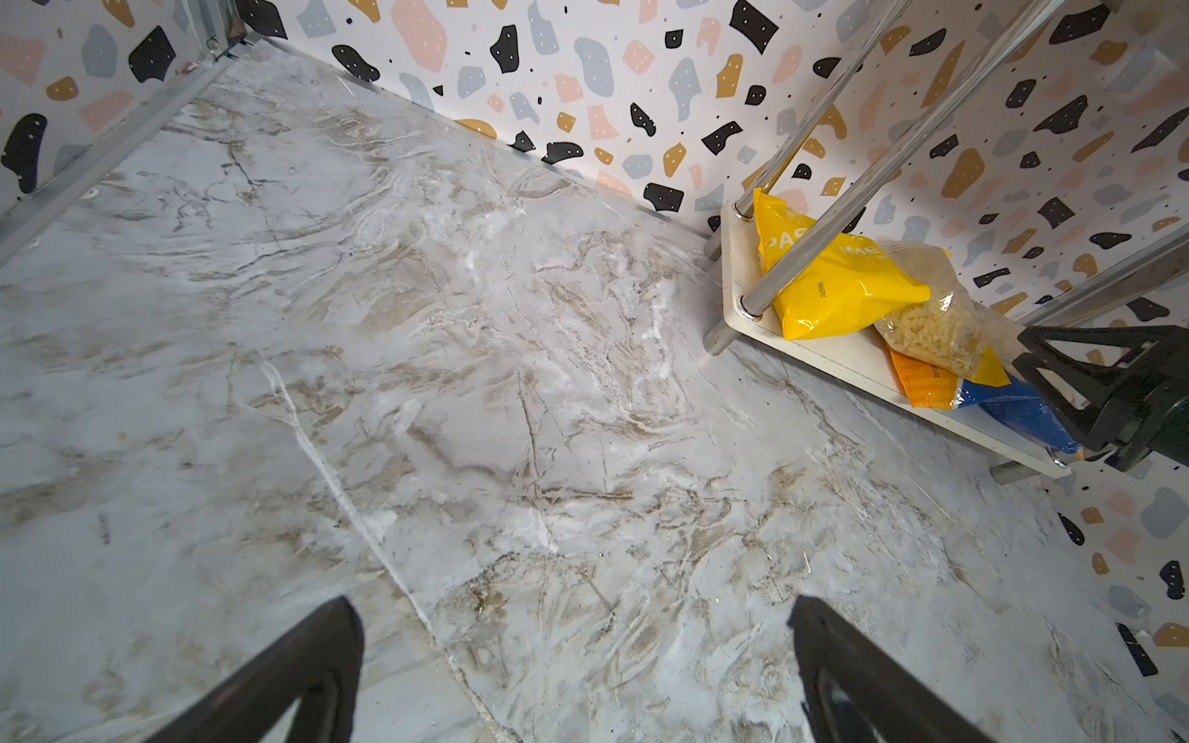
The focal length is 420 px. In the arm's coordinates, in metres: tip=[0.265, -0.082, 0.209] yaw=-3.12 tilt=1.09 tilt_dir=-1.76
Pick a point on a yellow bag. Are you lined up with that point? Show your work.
Yellow bag: at (852, 285)
Spot straight below the gripper: (457, 667)
Gap right in the picture ≈ 0.296 m
Gap up in the picture ≈ 0.281 m
Picture right, in the arm's axes = (cos(yaw), sin(yaw)) = (cos(-3.12), sin(-3.12)) = (-1.000, -0.022)
Picture up, in the arm's axes = (-sin(yaw), cos(yaw)) = (0.022, -1.000)
Move = gap right × picture right + gap up × picture up = 0.296 × (-1.000, -0.022) + 0.281 × (0.022, -1.000) = (-0.290, -0.288) m
Goal = tip + move = (0.265, -0.082) + (-0.290, -0.288) = (-0.025, -0.370) m
Length of the move = √((-0.290)² + (-0.288)²) = 0.409 m
Lined up (within 0.02 m)? 0.409 ≥ 0.02, so no
